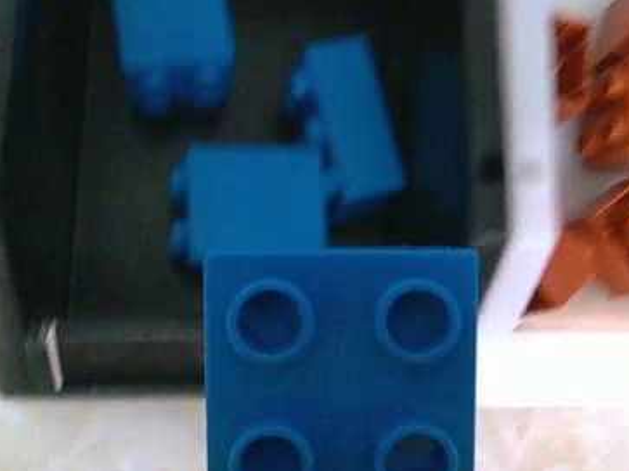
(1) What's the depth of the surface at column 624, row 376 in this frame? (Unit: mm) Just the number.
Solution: 199
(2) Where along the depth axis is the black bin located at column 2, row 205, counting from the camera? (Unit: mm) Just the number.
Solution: 144
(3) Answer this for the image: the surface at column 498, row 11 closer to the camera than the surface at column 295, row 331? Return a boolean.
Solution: false
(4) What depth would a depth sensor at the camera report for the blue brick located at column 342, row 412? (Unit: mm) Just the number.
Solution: 74
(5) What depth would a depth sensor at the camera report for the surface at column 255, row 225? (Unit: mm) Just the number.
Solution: 192
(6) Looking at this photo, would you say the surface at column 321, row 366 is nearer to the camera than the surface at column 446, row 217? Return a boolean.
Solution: true
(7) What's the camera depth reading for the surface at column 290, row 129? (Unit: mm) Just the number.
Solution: 229
